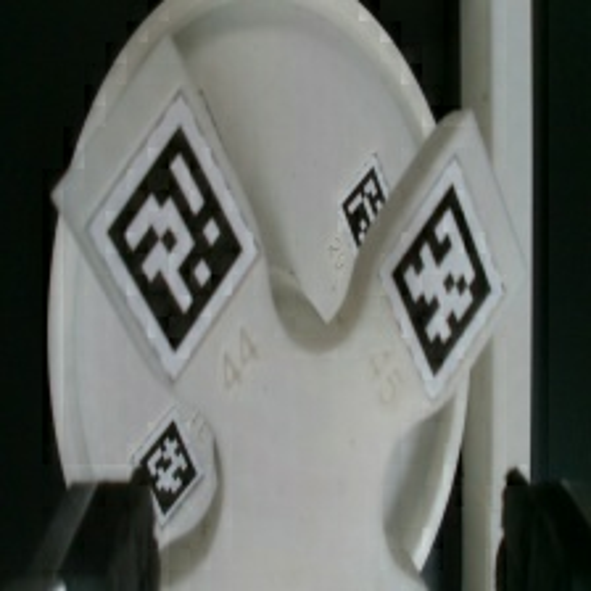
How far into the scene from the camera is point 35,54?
0.639 feet

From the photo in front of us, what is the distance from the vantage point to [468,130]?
0.327ft

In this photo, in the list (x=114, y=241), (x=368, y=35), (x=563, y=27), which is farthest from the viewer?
(x=563, y=27)

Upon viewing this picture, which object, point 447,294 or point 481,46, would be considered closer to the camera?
point 447,294

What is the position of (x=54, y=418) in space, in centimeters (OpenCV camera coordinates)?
(-11.3, 3.3, 19.2)

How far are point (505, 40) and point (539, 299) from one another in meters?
0.088

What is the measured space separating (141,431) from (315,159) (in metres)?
0.114

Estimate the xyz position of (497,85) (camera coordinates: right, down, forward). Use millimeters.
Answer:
(92, -54, 195)

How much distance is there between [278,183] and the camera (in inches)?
8.12

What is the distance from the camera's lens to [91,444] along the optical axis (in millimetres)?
201

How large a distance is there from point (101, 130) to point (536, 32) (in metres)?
0.226

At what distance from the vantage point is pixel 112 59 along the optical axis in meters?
0.198

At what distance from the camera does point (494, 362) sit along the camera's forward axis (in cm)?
20.4

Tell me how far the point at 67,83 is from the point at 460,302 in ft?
0.607

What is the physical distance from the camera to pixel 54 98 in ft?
0.646

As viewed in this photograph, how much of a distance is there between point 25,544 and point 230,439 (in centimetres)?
17.6

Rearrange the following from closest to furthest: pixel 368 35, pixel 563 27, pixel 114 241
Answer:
1. pixel 114 241
2. pixel 368 35
3. pixel 563 27

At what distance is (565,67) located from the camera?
22.7 centimetres

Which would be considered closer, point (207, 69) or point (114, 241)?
point (114, 241)

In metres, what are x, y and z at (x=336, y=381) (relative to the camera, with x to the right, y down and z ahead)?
(0.009, 0.012, 0.098)

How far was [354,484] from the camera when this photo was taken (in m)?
0.102

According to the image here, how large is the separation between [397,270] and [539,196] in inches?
6.78

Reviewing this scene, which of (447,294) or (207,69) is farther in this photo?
(207,69)
